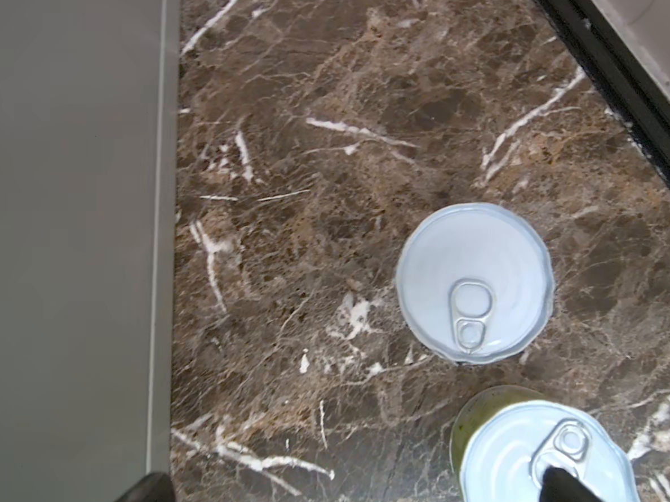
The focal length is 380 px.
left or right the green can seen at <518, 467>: right
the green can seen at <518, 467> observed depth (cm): 17.1
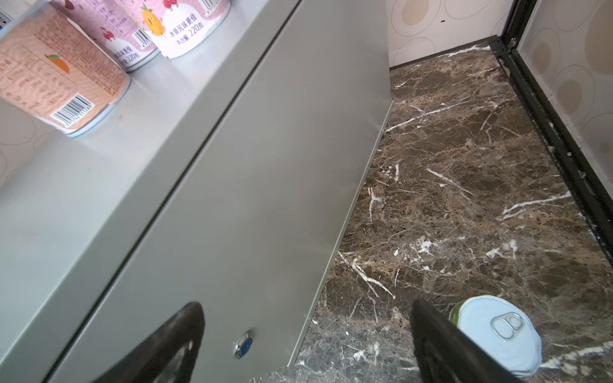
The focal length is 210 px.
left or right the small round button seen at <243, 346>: left
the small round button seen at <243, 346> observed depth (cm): 22.5
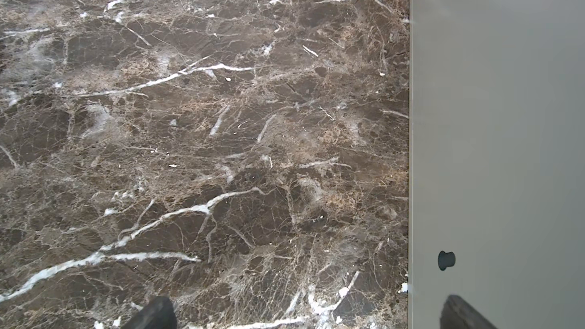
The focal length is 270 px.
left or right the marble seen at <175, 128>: left
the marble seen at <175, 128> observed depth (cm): 30.3
